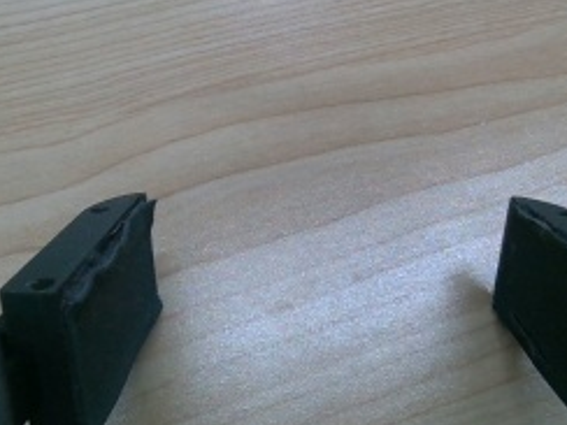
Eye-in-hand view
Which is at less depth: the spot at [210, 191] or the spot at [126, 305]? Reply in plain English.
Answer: In this photo, of the spot at [210, 191] and the spot at [126, 305], the one closer to the camera is the spot at [126, 305].
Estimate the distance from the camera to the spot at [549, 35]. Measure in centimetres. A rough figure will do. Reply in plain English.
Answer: The range from the camera to the spot at [549, 35] is 14 centimetres.
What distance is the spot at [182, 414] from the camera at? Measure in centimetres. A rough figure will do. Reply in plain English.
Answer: The photo places the spot at [182, 414] at a depth of 10 centimetres.
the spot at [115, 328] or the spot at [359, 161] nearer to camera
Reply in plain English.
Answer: Comparing how far the spot at [115, 328] and the spot at [359, 161] are from the camera, the nearer is the spot at [115, 328].
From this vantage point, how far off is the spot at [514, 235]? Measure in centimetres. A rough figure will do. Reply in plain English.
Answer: The z-distance from the camera to the spot at [514, 235] is 9 centimetres.
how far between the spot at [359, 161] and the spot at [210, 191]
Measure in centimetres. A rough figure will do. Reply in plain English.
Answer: The direct distance between the spot at [359, 161] and the spot at [210, 191] works out to 4 centimetres.
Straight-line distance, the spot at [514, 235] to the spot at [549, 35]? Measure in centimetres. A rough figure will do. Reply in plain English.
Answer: The Euclidean distance from the spot at [514, 235] to the spot at [549, 35] measures 8 centimetres.
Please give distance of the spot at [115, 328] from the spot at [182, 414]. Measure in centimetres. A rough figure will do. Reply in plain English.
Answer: Going straight from the spot at [115, 328] to the spot at [182, 414] covers 3 centimetres.
